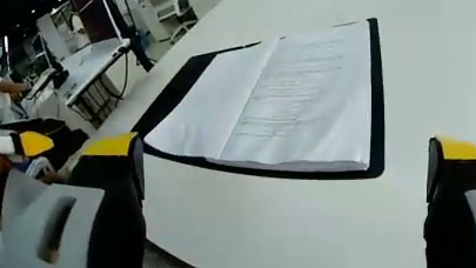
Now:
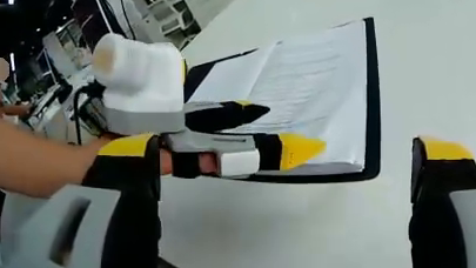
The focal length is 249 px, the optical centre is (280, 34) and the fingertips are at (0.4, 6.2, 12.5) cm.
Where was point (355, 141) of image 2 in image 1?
[360, 140]
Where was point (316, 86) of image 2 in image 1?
[321, 84]
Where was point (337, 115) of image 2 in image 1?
[342, 113]
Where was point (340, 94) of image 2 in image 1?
[345, 93]
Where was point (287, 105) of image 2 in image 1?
[292, 101]
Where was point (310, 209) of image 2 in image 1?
[314, 205]
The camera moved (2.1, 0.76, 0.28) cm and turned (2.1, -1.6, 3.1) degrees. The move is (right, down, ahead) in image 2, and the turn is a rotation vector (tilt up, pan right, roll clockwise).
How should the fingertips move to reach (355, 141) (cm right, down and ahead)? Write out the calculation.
Match in image 1: (360, 140)
Lens distortion: too large to triangulate
Depth by eye ~ 22.3 cm
Right of the camera ~ 7.4 cm
Down from the camera ~ 10.7 cm
From the fingertips = (right, down, depth) - fingertips = (7.4, 10.7, 22.3) - (0.4, 6.2, 12.5) = (7.0, 4.5, 9.8) cm
Between the fingers? no
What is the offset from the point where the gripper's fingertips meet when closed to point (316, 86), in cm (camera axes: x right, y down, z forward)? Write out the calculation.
Match in image 1: (321, 84)
Lens distortion: small
Without the rotation = (321, 84) rotated by (-2.1, 1.6, -3.1) degrees = (331, 91)
Shift in x = 331 - 316 = 15 px
Pixels from centre = 331 - 280 = 51 px
Depth = (focal length * move right - pixels from centre * move ahead) / shift = (249 * 2.1 - 51 * 0.28) / 15 = (522.9 - 14.28) / 15 = 508.62 / 15 = 33.9 cm
Right of the camera ~ 5.0 cm
Down from the camera ~ 7.3 cm
From the fingertips = (right, down, depth) - fingertips = (5.0, 7.3, 33.9) - (0.4, 6.2, 12.5) = (4.6, 1.1, 21.4) cm
Between the fingers? no
